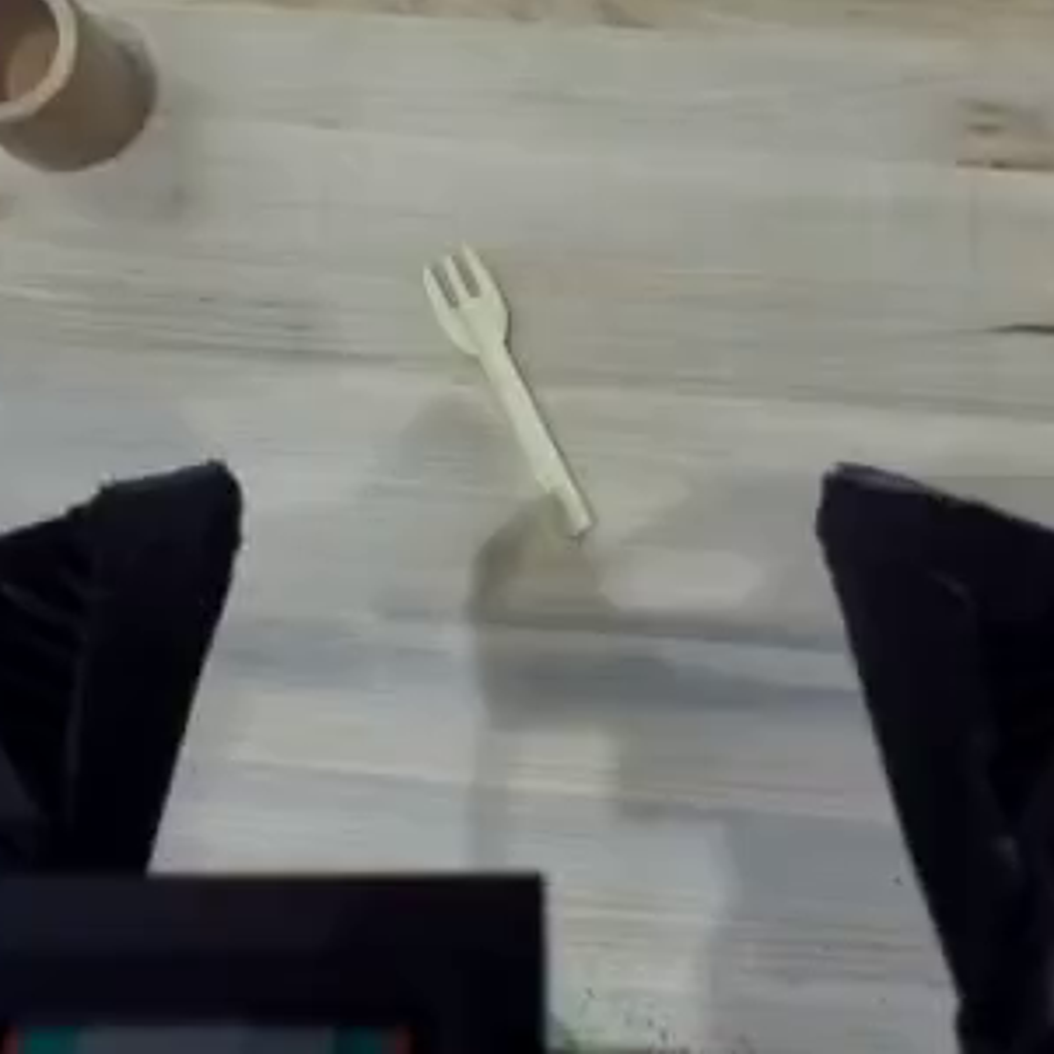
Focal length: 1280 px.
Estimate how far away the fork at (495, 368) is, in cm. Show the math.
Actual size ≈ 11.1 cm
Edge pixels: (448, 257), (567, 534)
Size in pixels = sqrt((567 - 448)^2 + (534 - 257)^2) = 301 px
Distance from the camera = focal length * actual size / size in pixels = 1280 * 11.1 / 301 = 47.2 cm
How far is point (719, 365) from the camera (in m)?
0.467
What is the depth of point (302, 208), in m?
0.480
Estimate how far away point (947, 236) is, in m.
0.467
